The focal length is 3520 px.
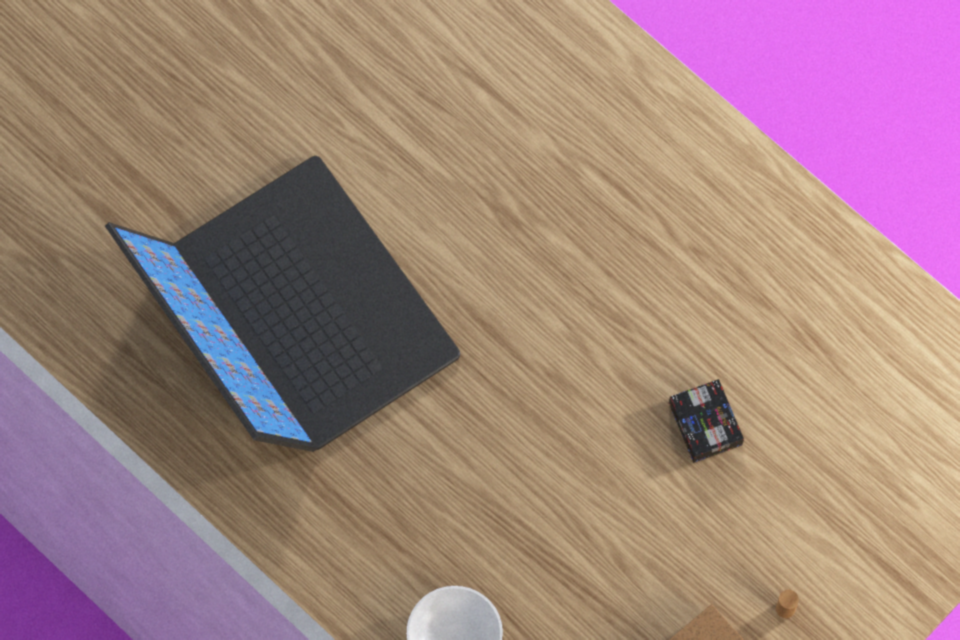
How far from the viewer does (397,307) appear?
4.672 m

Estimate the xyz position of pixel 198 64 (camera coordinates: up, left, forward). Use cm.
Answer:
(34.9, 38.4, 479.9)

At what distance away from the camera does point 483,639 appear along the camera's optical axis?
14.855 feet

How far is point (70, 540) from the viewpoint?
4.865 meters

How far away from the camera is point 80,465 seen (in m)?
4.288

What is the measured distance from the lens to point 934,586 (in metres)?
4.563

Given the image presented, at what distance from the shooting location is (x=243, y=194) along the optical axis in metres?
4.736

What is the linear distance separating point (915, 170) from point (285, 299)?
120.6cm

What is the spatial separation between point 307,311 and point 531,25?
51.7 cm

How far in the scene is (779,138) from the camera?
5.431m

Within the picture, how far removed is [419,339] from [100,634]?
820mm

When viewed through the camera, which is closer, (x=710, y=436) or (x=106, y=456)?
(x=106, y=456)

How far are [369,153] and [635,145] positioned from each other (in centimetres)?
36.1

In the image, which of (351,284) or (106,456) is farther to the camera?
(351,284)

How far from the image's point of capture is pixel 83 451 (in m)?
4.189

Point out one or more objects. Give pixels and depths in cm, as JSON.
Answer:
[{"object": "laptop", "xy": [294, 309], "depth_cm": 466.9}, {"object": "cylinder", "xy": [787, 603], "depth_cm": 450.4}]

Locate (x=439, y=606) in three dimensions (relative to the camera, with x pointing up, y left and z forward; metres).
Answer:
(-0.370, 0.052, 4.537)

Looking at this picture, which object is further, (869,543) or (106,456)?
(869,543)
